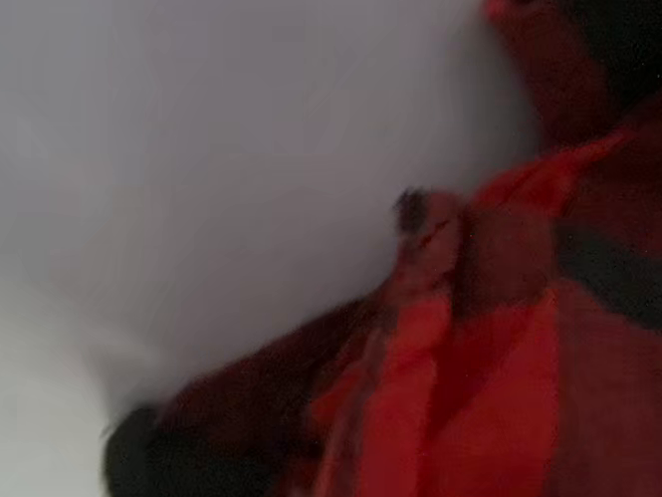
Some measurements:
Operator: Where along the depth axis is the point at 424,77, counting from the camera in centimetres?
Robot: Around 11.7 cm.
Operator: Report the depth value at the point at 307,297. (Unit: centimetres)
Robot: 11.9 cm or so.
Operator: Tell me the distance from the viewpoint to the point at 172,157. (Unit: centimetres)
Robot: 10.7 cm, roughly.
